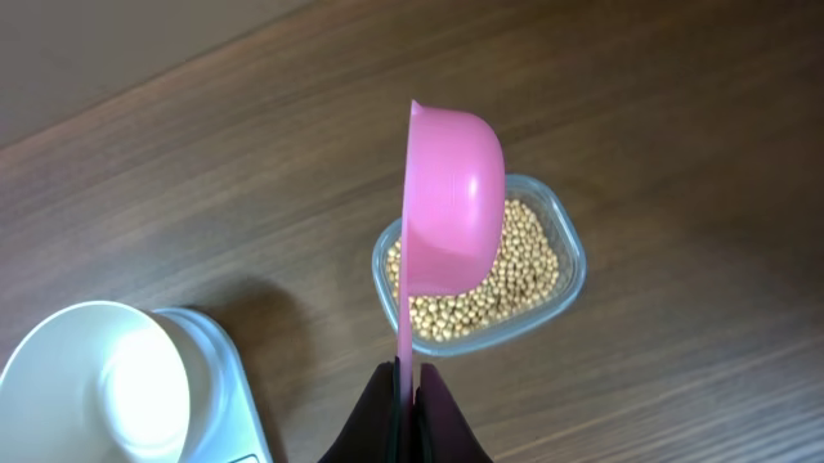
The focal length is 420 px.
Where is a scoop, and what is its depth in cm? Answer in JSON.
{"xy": [456, 180], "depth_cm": 12.5}
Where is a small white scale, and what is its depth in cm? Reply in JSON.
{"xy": [229, 443], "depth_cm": 37.7}
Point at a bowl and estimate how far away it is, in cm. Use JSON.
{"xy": [528, 190], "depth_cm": 33.9}
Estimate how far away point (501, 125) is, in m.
0.42
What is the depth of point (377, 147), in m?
0.43
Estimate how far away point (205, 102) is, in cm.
46.8
